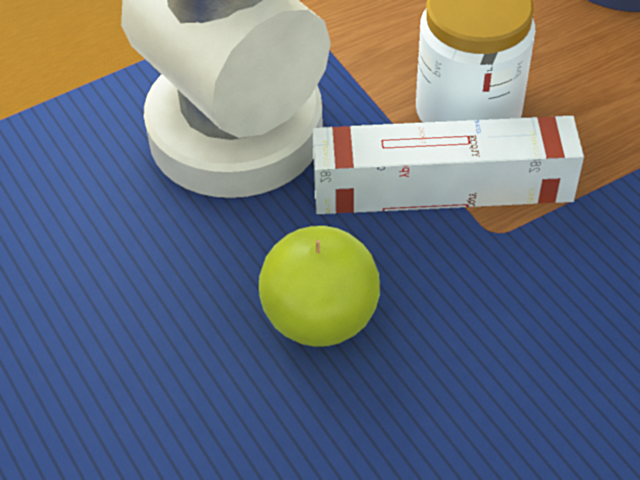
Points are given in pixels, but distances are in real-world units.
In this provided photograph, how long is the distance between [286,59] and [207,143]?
0.09m

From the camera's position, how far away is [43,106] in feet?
2.91

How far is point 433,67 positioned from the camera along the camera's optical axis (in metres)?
0.81

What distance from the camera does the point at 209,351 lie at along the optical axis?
745 millimetres

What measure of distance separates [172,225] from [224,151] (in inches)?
2.50

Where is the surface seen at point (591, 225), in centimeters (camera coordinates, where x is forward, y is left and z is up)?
(80.4, -18.9, 1.0)

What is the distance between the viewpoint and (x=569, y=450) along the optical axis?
2.281ft

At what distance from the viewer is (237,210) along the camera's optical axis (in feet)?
2.69

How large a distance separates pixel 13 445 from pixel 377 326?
24.0 centimetres

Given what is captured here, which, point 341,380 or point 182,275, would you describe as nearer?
point 341,380

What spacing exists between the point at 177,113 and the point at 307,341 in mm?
214

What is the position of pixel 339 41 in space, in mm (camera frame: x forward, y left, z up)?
(927, -16, 159)

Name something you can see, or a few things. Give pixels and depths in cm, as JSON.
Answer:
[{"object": "jar", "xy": [474, 59], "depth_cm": 78.5}]

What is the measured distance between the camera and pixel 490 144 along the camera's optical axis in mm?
787

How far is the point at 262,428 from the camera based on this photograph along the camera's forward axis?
0.71 m

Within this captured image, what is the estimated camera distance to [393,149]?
0.79 metres

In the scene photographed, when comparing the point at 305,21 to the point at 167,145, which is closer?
the point at 305,21

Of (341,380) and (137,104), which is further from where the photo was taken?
(137,104)
